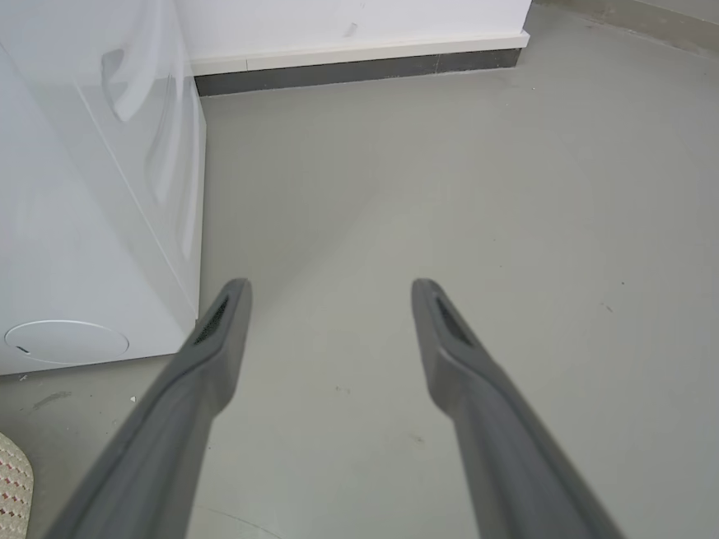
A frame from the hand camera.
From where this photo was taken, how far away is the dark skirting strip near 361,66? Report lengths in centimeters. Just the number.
83.1

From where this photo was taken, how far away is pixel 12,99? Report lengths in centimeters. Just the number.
19.4

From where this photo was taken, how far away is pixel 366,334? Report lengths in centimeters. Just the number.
53.0

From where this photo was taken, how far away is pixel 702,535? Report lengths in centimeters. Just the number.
42.2

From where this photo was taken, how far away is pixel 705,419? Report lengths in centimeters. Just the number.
49.2

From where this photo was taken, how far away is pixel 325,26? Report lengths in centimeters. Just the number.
76.0

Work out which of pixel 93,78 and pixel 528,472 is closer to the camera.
pixel 528,472

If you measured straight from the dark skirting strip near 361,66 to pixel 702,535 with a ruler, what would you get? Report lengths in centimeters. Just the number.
87.3

